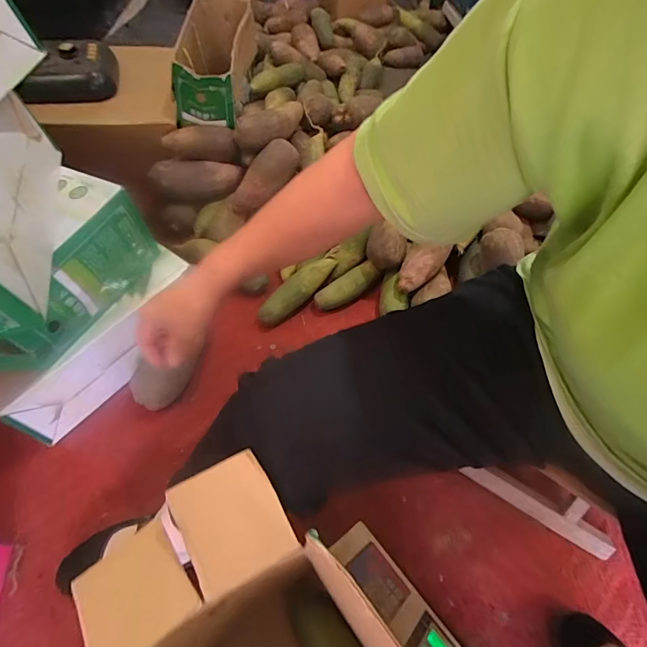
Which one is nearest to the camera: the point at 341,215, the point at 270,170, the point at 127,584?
the point at 127,584

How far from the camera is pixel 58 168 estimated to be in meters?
0.619

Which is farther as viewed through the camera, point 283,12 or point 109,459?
point 283,12

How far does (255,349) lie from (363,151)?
51.6 cm

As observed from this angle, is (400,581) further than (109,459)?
No

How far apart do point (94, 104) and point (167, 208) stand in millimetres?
311

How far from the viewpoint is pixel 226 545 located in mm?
253

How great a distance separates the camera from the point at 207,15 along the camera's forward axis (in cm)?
99.3

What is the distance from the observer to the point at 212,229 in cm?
86.0

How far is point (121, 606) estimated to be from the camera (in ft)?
0.813

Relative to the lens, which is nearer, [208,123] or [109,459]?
[109,459]

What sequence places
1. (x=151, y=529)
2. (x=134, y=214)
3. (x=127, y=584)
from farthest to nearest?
(x=134, y=214), (x=151, y=529), (x=127, y=584)

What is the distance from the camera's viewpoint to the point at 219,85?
2.640 ft

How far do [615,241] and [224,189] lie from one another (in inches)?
33.21

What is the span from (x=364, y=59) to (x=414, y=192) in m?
1.258

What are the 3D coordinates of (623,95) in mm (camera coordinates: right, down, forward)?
(115, -88, 153)

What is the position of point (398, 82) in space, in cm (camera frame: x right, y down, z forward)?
(23.9, -76.9, 126.8)

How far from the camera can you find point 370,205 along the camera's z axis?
349 millimetres

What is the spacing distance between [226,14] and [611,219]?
1.190m

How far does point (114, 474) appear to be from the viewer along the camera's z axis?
2.075 feet

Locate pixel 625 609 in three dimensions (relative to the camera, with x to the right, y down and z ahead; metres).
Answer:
(0.406, 0.385, 0.535)

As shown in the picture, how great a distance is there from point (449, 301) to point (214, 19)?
1070 millimetres

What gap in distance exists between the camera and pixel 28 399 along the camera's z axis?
57.6 centimetres
